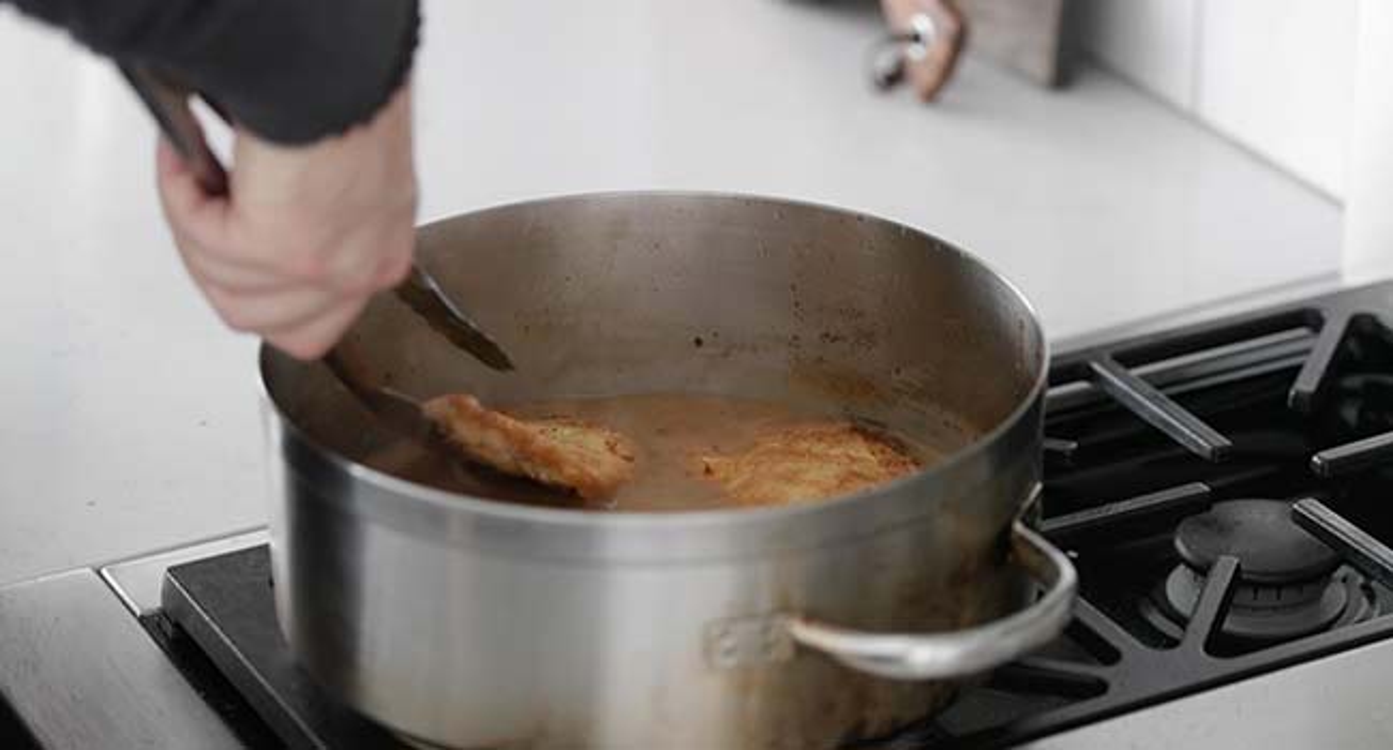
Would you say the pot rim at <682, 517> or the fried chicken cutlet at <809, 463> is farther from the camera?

The fried chicken cutlet

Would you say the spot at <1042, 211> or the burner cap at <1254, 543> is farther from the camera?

The spot at <1042, 211>

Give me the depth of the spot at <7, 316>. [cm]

207.4 cm

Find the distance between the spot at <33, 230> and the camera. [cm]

217.1 cm

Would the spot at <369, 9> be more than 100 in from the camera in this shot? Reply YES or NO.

NO

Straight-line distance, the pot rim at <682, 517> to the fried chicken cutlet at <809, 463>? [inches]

9.1 in

